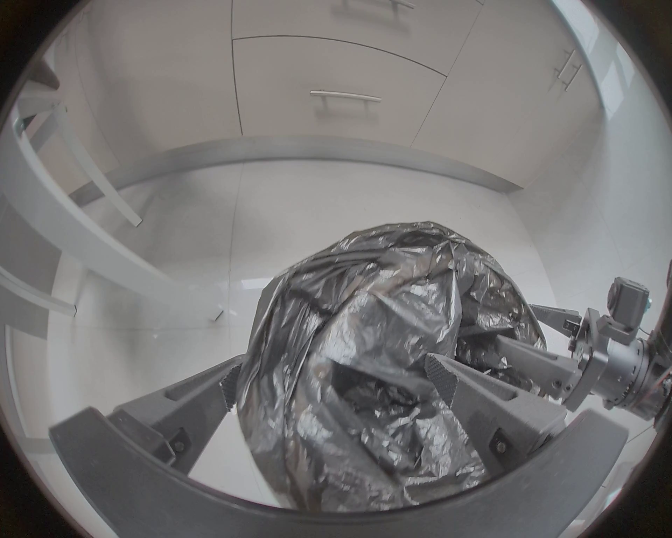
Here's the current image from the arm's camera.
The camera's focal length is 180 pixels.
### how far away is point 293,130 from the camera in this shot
About 36.9 centimetres.

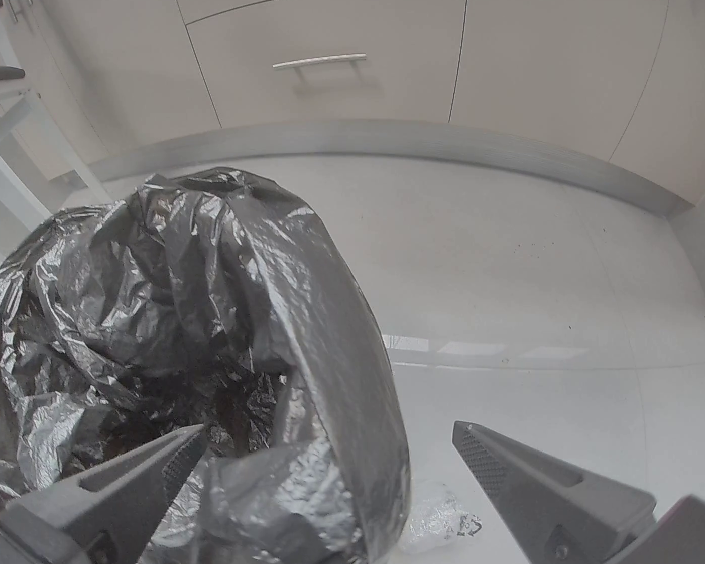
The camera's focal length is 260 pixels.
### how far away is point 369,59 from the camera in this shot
About 35.6 centimetres.

